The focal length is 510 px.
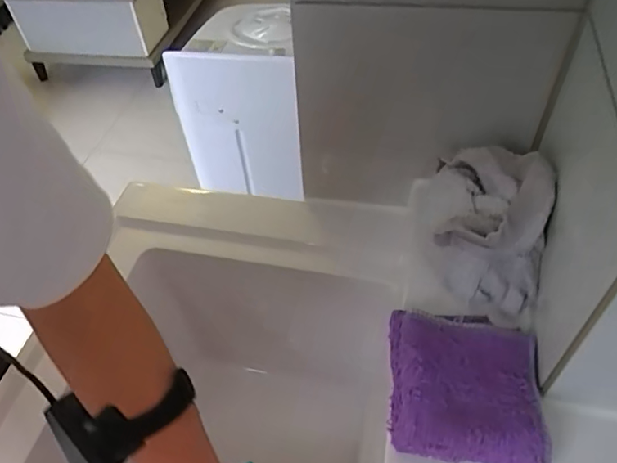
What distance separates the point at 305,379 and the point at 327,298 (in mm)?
164

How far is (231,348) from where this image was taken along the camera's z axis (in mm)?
646

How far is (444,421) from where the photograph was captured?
1.100ft

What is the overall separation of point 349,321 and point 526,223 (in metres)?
0.25

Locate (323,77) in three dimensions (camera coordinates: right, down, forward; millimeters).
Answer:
(15, -161, 530)

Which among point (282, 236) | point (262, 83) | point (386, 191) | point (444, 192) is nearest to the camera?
point (444, 192)

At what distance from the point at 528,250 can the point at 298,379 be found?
1.176ft

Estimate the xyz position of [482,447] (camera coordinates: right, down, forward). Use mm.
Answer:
(109, 135, 328)

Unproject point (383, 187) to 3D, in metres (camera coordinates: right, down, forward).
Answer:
(0.101, -0.059, 0.695)

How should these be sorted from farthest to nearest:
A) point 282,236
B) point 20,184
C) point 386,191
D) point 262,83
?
point 262,83
point 386,191
point 282,236
point 20,184

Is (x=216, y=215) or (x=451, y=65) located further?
(x=216, y=215)

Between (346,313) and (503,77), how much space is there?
28.3cm

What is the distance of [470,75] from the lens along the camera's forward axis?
19.01 inches

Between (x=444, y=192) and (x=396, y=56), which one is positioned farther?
(x=396, y=56)

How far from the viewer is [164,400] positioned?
0.35 m

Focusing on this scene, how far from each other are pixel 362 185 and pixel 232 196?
20.1 centimetres

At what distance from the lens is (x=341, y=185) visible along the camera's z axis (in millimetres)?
716

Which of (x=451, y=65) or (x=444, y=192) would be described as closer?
(x=444, y=192)

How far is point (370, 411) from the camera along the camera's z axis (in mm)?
649

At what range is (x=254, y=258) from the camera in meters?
0.54

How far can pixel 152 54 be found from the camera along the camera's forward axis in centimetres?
199.9

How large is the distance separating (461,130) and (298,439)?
451 mm

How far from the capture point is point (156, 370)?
0.34m
